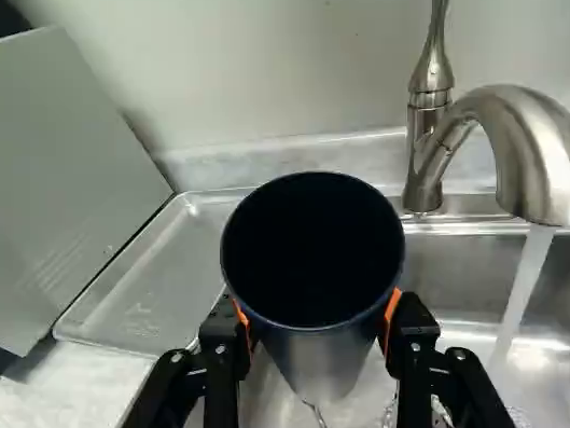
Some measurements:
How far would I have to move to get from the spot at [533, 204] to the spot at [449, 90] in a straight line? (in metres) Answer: 0.207 m
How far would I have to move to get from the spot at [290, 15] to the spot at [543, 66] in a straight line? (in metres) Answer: 0.348 m
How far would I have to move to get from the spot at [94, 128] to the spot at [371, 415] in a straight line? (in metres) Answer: 0.618 m
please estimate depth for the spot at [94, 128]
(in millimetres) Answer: 439 mm
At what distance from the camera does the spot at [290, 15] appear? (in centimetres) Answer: 37.4 cm
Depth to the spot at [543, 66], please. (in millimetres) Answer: 314 mm
